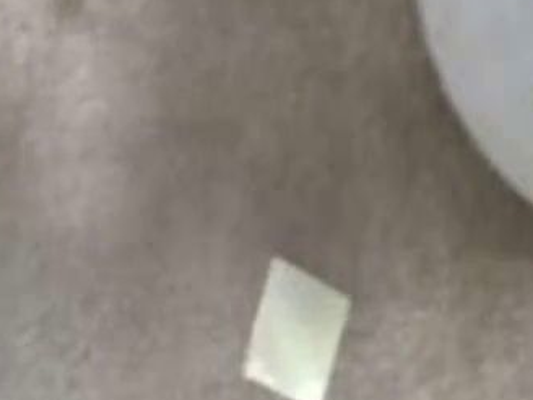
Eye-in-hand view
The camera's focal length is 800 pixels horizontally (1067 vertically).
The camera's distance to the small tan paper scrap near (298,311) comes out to 0.342 m.
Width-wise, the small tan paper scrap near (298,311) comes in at 0.037 m.
